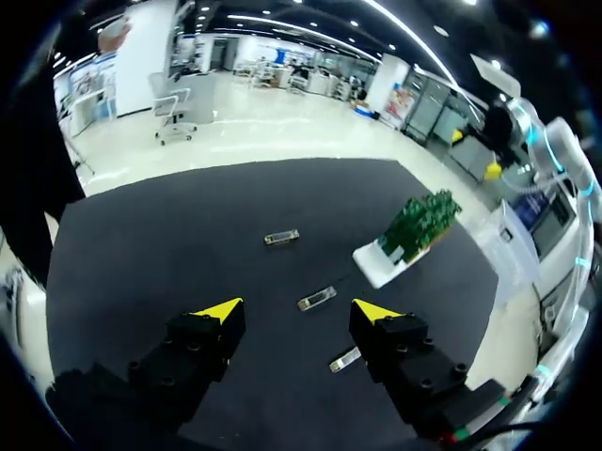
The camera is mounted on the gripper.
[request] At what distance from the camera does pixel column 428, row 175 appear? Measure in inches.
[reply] 123.2 in
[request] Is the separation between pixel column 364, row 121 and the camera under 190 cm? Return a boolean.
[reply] false
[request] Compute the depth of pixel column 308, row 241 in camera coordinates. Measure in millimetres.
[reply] 342 mm
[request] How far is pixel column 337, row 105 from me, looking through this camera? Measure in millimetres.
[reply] 4981 mm
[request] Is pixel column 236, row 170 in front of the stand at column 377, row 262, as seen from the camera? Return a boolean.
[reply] false
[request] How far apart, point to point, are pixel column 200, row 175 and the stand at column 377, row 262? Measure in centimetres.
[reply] 40.2 cm
